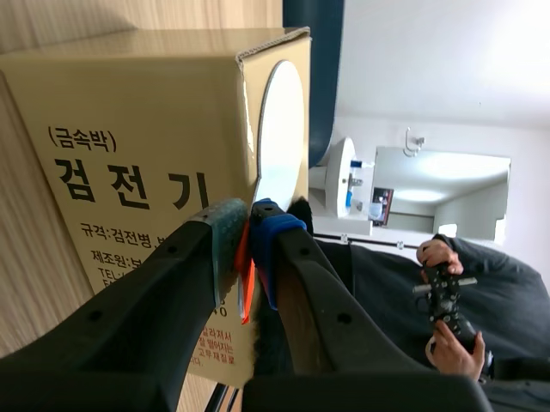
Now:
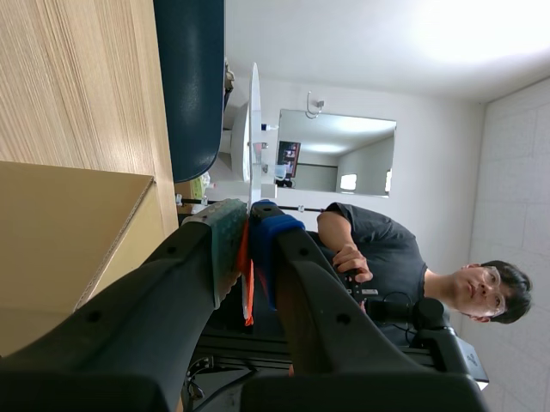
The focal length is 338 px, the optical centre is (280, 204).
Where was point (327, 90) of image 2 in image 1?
[428, 127]
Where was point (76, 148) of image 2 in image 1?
hidden
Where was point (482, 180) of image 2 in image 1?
out of view
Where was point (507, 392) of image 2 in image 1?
out of view
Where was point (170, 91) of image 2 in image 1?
hidden
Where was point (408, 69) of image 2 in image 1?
[525, 100]
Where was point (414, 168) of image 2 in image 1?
[534, 213]
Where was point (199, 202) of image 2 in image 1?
hidden
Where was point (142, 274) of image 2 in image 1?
on the gripper
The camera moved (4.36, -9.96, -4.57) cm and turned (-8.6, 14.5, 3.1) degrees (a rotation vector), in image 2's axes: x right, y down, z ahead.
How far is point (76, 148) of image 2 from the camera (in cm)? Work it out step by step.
In image 1: hidden, so can't triangulate
Depth ~ 29.0 cm
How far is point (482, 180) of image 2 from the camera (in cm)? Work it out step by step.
In image 1: out of view, so can't triangulate
Depth ~ 248.1 cm
